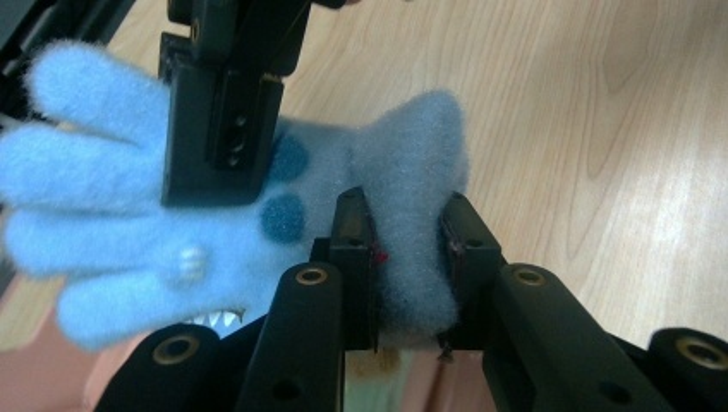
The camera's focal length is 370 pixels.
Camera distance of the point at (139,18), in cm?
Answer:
40.0 centimeters
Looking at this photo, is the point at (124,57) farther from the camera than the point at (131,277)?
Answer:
yes
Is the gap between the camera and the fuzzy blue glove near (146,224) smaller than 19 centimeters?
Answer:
yes
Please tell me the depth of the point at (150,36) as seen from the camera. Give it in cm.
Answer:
38.3 centimeters
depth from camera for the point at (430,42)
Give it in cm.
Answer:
27.5 centimeters
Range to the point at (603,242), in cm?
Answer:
19.9 centimeters
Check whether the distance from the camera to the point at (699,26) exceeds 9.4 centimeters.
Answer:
yes
